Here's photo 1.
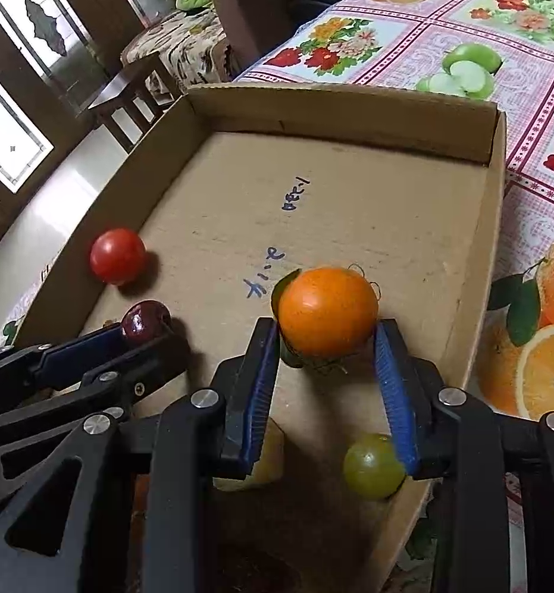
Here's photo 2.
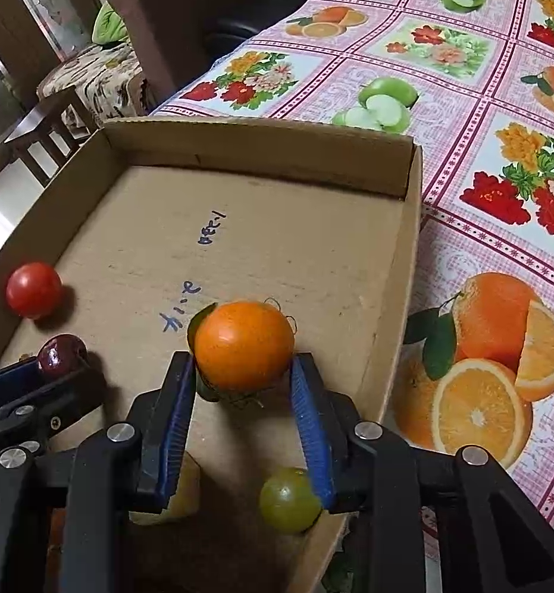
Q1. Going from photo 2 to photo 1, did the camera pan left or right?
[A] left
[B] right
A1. A

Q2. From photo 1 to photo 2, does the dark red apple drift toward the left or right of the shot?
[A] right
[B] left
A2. B

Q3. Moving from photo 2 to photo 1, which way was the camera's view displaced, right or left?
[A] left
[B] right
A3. A

